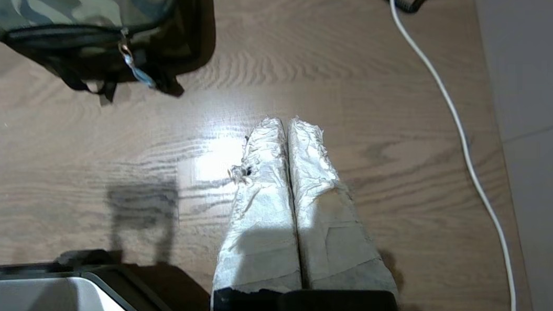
I'd like the distance from the camera to the surface at [482, 233]. [inches] A rough figure will do. Just the number.
24

Please compute the straight-line distance between the surface at [92, 90] and the surface at [316, 52]. [inches] A rough figure will do. Just the number.
18

I'd like the distance from the camera to the surface at [474, 252]. [inches] A rough figure will do. Just the number.
24

Can you tell how far the surface at [316, 52] is from the camera in inches? A rough figure will do. Just the number.
26

How far does the surface at [531, 247] lie from the point of view of this shot in inches? A rough figure will do. Just the number.
24

Kindly provide the distance between the surface at [531, 247] and the surface at [474, 252]. [inches] A rough figure will do. Just the number.
3

